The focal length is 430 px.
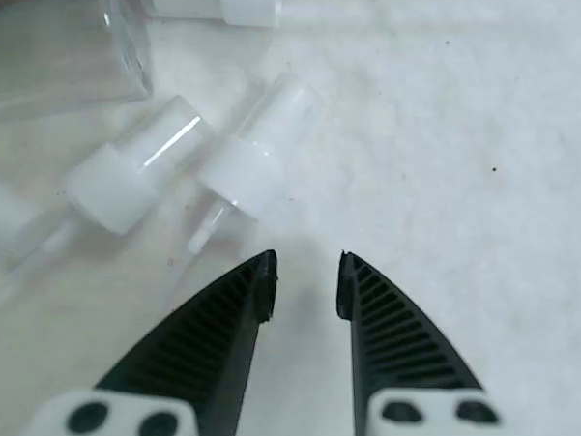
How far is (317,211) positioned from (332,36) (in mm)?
61

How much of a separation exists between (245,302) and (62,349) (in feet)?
0.24

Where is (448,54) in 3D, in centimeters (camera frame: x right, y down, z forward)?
(5.4, -5.6, 14.9)

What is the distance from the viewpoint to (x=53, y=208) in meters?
0.15

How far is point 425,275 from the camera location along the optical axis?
142 mm

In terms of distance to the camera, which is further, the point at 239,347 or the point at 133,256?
the point at 133,256

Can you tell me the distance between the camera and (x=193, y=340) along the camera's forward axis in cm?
9.9

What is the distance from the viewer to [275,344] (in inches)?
5.58

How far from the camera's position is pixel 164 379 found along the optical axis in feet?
0.29

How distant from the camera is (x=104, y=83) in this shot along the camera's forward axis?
5.87 inches

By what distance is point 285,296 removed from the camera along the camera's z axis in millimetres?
143

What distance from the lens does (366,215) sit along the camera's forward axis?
0.14m

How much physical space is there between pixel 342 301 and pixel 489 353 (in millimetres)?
56

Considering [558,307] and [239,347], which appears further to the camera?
[558,307]

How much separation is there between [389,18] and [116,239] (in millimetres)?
119

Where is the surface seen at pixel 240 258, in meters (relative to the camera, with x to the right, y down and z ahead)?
(-0.017, 0.014, 0.145)

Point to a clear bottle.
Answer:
[57, 54]
